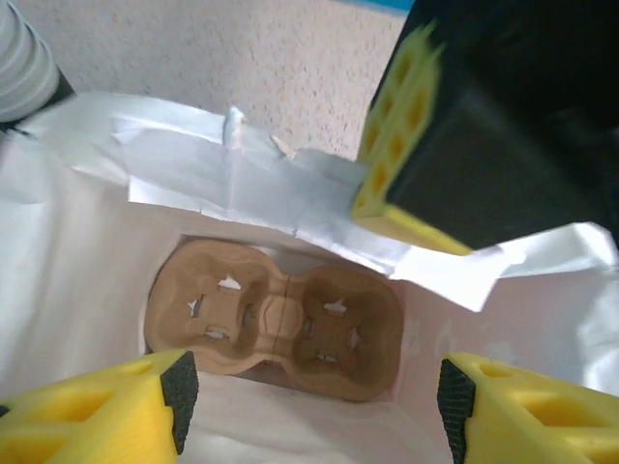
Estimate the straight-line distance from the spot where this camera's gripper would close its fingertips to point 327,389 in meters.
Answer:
0.240

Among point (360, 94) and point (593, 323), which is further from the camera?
point (360, 94)

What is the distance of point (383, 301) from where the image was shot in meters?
0.331

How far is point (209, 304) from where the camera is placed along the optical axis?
0.322 m

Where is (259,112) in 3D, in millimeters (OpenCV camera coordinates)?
(-57, -136, 432)

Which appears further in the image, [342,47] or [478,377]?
[342,47]

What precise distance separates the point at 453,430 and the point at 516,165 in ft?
0.200

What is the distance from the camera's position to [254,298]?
0.326 meters

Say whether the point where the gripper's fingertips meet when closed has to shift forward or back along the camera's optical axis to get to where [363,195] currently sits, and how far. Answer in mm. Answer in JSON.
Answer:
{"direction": "forward", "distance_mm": 30}

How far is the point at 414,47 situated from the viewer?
4.00 inches

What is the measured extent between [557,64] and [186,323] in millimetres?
306

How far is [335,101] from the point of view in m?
0.443

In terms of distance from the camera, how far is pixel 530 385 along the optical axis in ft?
0.231

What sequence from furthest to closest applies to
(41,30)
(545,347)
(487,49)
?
(41,30) > (545,347) > (487,49)

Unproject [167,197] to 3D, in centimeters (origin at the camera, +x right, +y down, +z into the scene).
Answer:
(-5.6, -1.3, 15.0)

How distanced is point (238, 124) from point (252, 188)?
2.7cm

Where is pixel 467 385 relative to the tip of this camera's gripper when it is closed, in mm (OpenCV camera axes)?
(31, -3, -17)

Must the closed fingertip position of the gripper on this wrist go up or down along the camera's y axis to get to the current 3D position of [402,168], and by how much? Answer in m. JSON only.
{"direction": "up", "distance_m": 0.050}

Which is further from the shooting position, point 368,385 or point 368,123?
point 368,385

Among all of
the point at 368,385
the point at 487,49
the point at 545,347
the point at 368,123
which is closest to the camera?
the point at 487,49

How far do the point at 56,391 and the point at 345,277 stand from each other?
27.6cm

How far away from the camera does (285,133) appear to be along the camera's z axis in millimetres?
427

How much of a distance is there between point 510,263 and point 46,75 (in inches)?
14.44

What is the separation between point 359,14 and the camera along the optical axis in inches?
18.94

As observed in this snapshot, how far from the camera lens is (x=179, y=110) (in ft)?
0.405

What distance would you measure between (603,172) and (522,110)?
0.100 ft

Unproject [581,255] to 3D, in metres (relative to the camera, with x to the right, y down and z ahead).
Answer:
(0.096, 0.009, 0.131)
